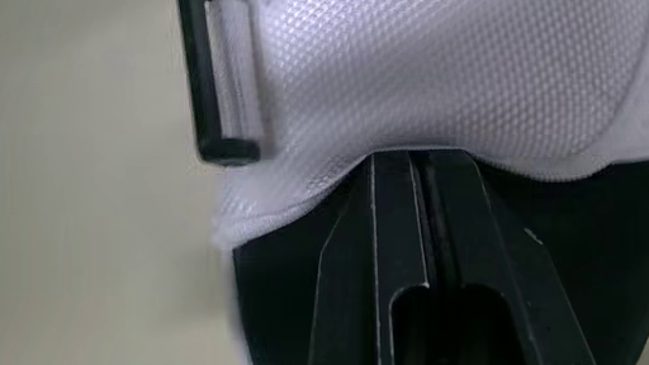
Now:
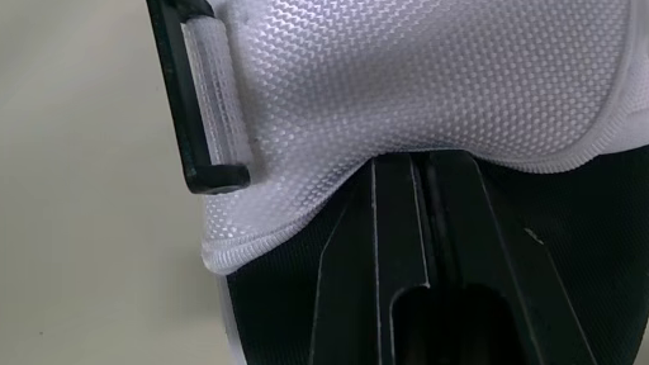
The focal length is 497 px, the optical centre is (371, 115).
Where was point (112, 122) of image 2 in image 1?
[130, 123]
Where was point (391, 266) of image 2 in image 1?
on the gripper
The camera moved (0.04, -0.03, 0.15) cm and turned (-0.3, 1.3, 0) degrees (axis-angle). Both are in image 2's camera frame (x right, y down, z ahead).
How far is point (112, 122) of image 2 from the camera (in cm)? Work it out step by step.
Same point in image 1: (130, 123)
Lens distortion: small
Without the rotation = (130, 123) rotated by (0.3, -1.3, 0) degrees = (116, 120)
Shift in x = 116 − 112 = 4 px, too small to triangulate
Depth ≈ 11.6 cm
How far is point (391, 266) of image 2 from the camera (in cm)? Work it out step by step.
Same point in image 1: it moves with the camera, so can't triangulate
Depth ≈ 6.1 cm
